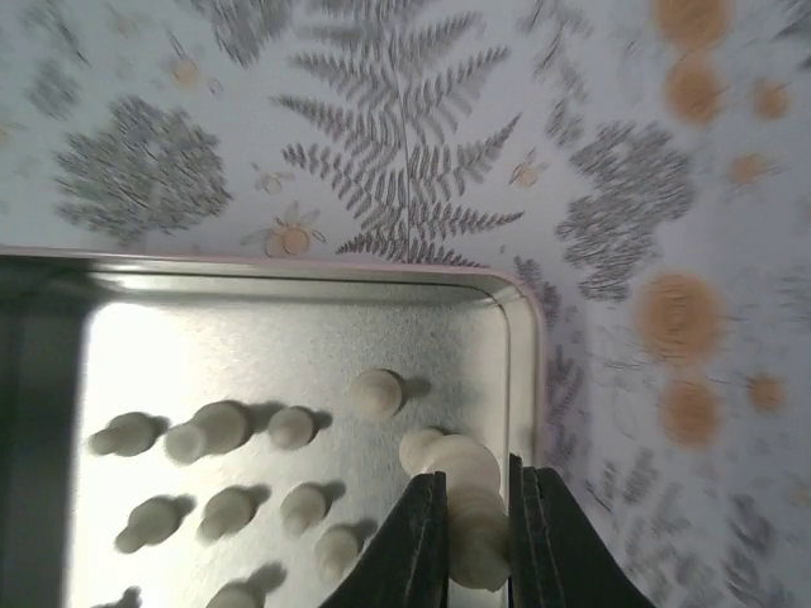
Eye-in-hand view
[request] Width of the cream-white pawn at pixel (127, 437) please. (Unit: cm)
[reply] Roughly 1.4 cm.
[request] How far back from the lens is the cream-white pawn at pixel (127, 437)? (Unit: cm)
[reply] Looks like 18.7 cm.
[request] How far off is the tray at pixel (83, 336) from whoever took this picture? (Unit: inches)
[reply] Looks like 7.8 in.
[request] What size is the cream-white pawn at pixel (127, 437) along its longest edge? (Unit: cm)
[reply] Probably 2.4 cm.
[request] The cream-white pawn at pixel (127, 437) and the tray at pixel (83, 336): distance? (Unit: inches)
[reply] The distance is about 1.7 in.
